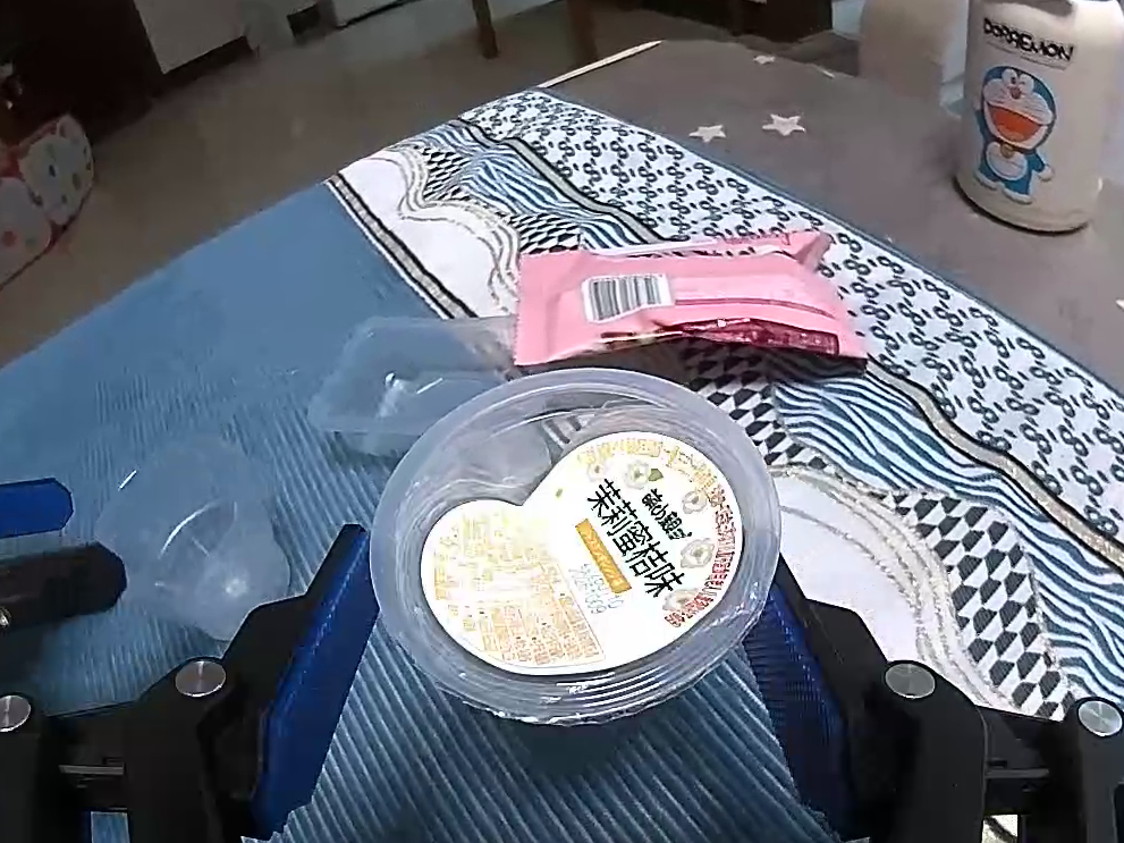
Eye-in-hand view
**Would it be wrong to deny that the white cartoon bottle located at (1049,31) is to the right of the printed label located at (583,579), from the camera's perspective?
A) yes B) no**
A

**Seen by the camera, which item is not farther left, the white cartoon bottle located at (1049,31) or the printed label located at (583,579)?
A) the white cartoon bottle B) the printed label**
A

**If air were blown at the pink snack wrapper located at (760,292) from the photo's middle outward, which way would the pink snack wrapper located at (760,292) be pushed, left or right?
A) right B) left**
A

